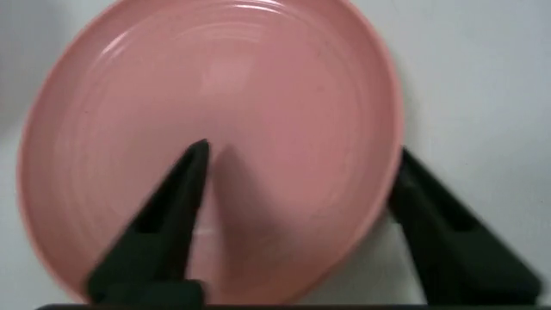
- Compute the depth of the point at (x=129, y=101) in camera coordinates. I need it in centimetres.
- In camera coordinates, the point at (x=129, y=101) has a depth of 13.9 cm.
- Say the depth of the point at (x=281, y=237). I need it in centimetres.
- The depth at the point at (x=281, y=237) is 11.1 cm.
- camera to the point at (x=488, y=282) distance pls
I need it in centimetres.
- The camera sees the point at (x=488, y=282) at a depth of 6.6 cm.
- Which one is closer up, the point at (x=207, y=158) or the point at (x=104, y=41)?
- For the point at (x=207, y=158) versus the point at (x=104, y=41), closer to the camera is the point at (x=207, y=158).
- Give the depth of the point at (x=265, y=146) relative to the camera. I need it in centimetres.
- The z-distance from the camera to the point at (x=265, y=146) is 12.6 cm.
